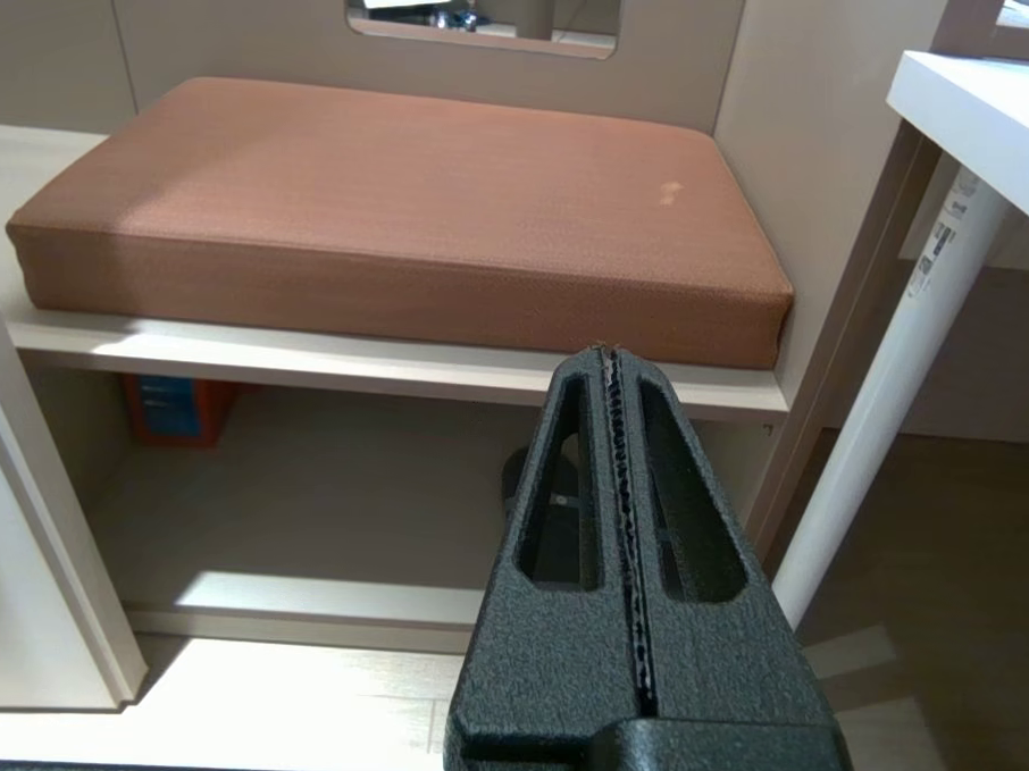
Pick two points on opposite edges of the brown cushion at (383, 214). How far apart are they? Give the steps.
Actual span: about 65.1 cm
Edge pixels: (46, 186), (771, 248)
Span in pixels = sqrt((771 - 46)^2 + (248 - 186)^2) = 728 px
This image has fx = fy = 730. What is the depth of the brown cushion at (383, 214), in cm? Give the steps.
Depth = focal length * actual span / span in pixels = 730 * 65.1 / 728 = 65.3 cm
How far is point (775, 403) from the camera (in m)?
0.639
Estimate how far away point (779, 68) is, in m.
0.710
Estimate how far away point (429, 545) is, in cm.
92.1
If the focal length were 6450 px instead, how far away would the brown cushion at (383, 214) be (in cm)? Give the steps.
Depth = focal length * actual span / span in pixels = 6450 * 65.1 / 728 = 576.8 cm
